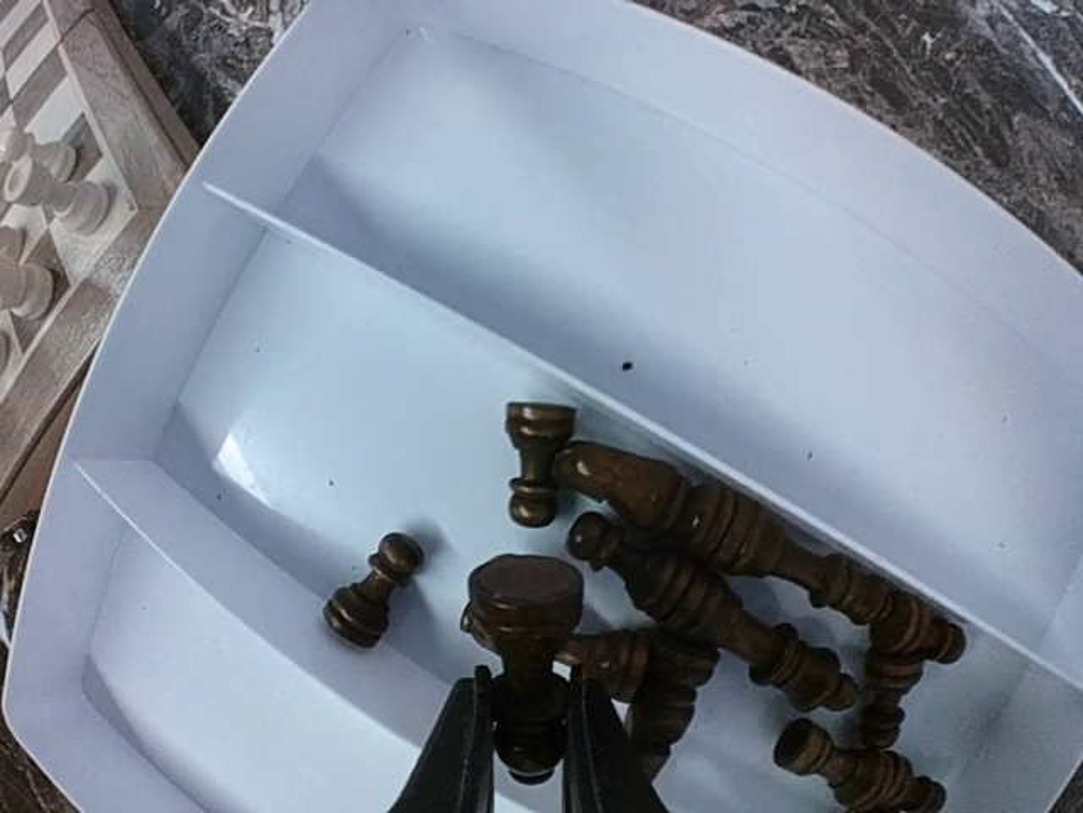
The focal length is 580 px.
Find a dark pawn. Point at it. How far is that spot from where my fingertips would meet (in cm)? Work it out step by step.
Where the fingertips would meet: at (528, 702), depth: about 9.4 cm
Dark pawn: at (538, 427), depth: about 12.5 cm
Forward = object depth - fingertip depth = 12.5 - 9.4 = 3.1 cm
Right of the fingertips: about 0.2 cm
Down from the fingertips: about -4.8 cm
Straight-line distance = sqrt(forward^2 + right^2 + down^2) = sqrt(3.1^2 + 0.2^2 + (-4.8)^2) = 5.7 cm
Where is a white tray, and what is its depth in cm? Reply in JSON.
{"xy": [461, 207], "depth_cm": 14.3}
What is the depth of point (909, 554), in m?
0.122
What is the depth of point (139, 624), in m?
0.148
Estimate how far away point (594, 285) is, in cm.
13.7
